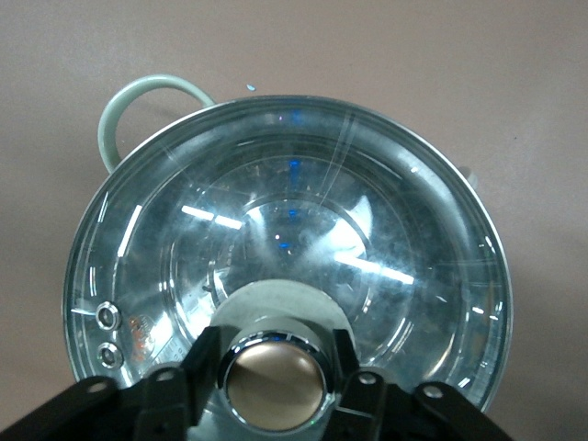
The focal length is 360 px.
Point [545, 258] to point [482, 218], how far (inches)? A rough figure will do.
about 7 inches
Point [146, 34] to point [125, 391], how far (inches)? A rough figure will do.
about 12 inches
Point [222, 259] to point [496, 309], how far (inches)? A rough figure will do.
about 7 inches
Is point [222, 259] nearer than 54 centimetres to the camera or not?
yes
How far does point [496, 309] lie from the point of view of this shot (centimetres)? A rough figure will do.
about 19 centimetres
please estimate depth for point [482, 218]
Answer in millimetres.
about 187 millimetres
